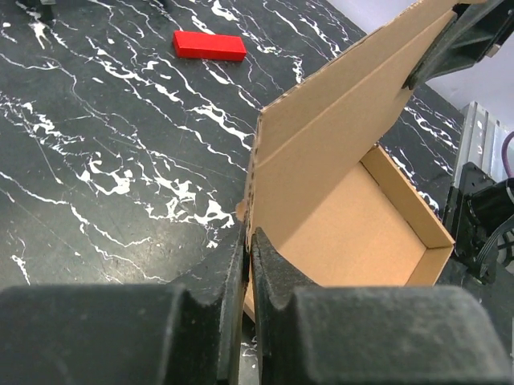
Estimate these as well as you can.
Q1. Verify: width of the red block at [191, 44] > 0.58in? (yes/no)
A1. Yes

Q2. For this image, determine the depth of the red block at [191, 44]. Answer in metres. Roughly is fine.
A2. About 0.36m from the camera.

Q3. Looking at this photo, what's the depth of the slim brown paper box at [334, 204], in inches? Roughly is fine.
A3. I'd say 12in.

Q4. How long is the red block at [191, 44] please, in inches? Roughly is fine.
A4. It's 3in long.

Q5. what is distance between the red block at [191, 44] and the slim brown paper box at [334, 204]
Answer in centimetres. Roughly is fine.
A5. They're about 24cm apart.

